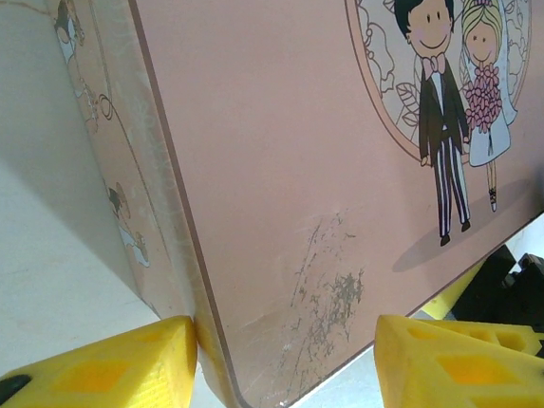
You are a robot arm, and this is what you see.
How far away does the spot at (307, 174) sit from the point where this was shot?
Options: 9.5 cm | 4.8 cm | 18.8 cm
9.5 cm
The spot at (124, 174): less than 30 cm from camera?
Options: No | Yes
Yes
Of the spot at (296, 290) and the spot at (166, 134), is the latter farther from the camera?
Options: No | Yes
No
is the camera less than 28 cm away from the spot at (110, 273)
Options: Yes | No
Yes
